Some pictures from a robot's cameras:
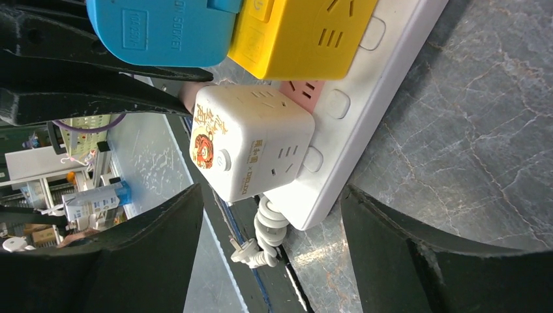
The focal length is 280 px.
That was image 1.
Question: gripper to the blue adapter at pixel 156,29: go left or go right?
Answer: left

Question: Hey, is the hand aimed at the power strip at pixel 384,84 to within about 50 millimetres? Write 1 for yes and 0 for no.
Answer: 0

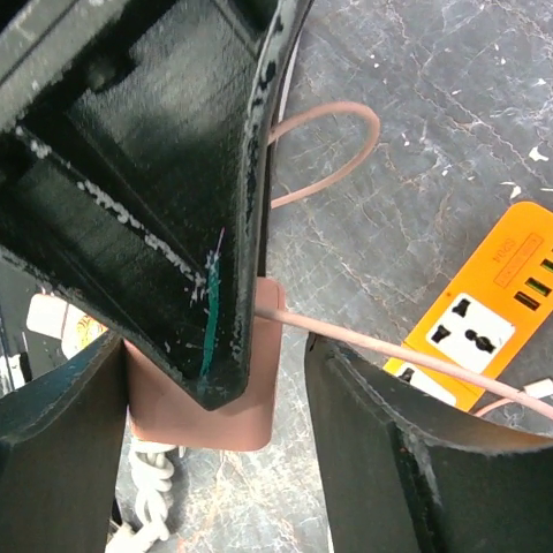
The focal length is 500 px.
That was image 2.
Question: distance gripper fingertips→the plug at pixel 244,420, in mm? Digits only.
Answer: 28

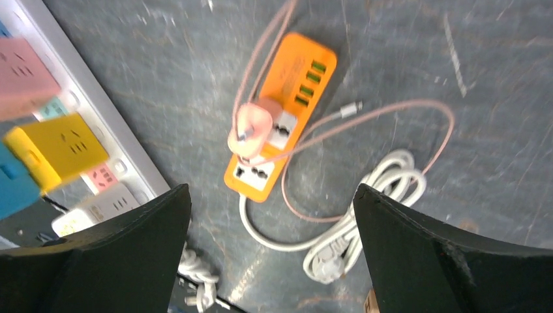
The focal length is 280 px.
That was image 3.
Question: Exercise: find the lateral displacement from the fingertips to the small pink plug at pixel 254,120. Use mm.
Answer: 14 left

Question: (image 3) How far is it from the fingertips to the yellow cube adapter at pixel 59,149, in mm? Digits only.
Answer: 231

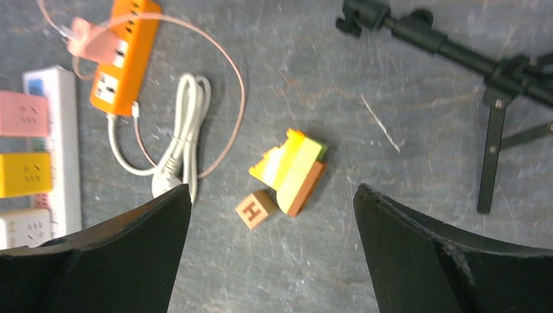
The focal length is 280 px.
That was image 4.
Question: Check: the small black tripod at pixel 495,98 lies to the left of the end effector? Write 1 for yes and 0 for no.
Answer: 0

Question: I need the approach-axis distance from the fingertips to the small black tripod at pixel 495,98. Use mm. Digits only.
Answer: 90

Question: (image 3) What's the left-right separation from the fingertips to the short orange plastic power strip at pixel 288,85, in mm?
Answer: 12 right

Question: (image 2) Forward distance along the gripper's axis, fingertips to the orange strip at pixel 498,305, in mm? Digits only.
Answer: 78

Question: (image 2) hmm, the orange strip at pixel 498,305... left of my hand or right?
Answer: right

